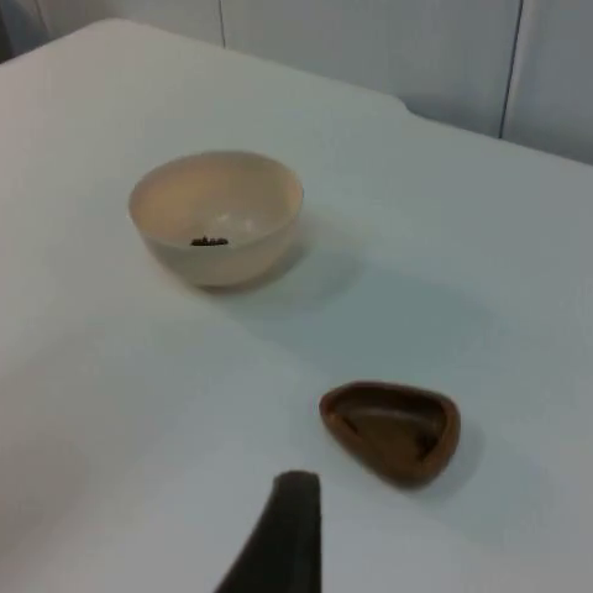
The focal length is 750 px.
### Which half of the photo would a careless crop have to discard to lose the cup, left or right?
right

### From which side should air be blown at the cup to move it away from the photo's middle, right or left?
left

